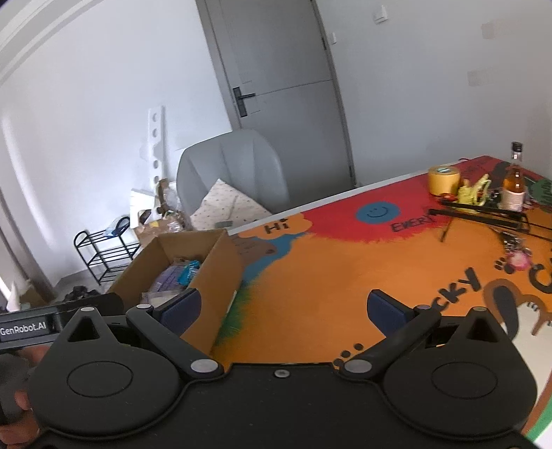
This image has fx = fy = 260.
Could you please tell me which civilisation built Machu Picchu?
The Inca.
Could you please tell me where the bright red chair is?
The chair is actually grey, and it stands behind the table, near the cardboard box.
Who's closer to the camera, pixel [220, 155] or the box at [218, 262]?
box at [218, 262]
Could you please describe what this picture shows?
A black gripper reaches over a colourfully painted table holding an open cardboard box, a bottle and other small items, with a chair and a door behind it.
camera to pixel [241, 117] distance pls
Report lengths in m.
1.81
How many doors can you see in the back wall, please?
Just one door.
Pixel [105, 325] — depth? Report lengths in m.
0.07
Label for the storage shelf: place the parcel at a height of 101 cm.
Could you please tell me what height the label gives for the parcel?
The label gives a height of 101 cm.
